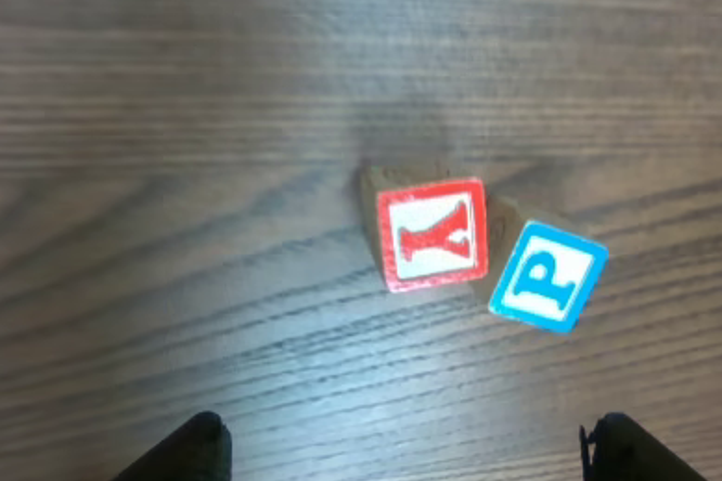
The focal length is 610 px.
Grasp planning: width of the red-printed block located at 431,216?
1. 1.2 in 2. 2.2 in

1

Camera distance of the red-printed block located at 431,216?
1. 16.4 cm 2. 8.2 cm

1

